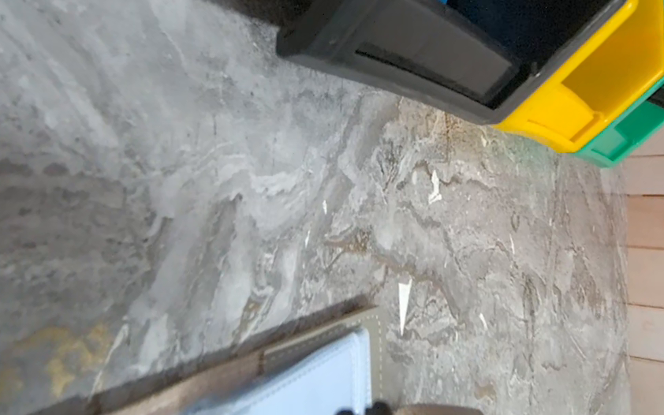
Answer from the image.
The range from the camera to the spot at (204, 398) is 5.3 in.
The range from the camera to the spot at (279, 255) is 6.2 in.
The range from the camera to the spot at (219, 358) is 5.6 in.
The range from the camera to the spot at (122, 91) is 4.6 in.
The range from the camera to the spot at (54, 162) is 4.2 in.
The range from the camera to the spot at (113, 10) is 4.5 in.
